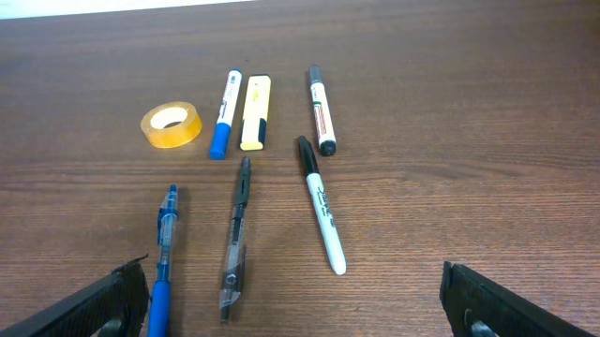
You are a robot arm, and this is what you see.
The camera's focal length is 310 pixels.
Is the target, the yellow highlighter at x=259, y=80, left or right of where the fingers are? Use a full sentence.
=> For alignment with the yellow highlighter, the direction of travel is left.
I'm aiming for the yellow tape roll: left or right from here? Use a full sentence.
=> For alignment with the yellow tape roll, the direction of travel is left.
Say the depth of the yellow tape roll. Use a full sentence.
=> The yellow tape roll has a depth from the camera of 12.0 inches.
